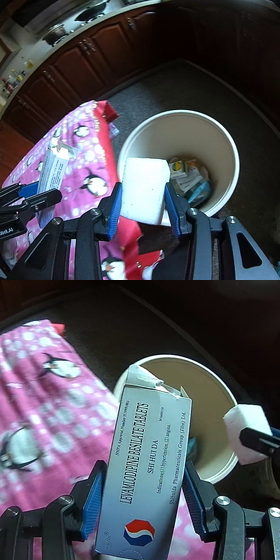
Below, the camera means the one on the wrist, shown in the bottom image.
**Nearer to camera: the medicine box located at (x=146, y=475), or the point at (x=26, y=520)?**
The point at (x=26, y=520)

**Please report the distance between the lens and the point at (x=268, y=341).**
0.670m

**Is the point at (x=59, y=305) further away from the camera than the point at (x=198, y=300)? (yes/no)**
Yes

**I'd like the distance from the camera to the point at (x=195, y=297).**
0.832m

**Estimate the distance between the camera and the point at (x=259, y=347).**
0.725m

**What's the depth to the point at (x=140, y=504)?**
0.098m

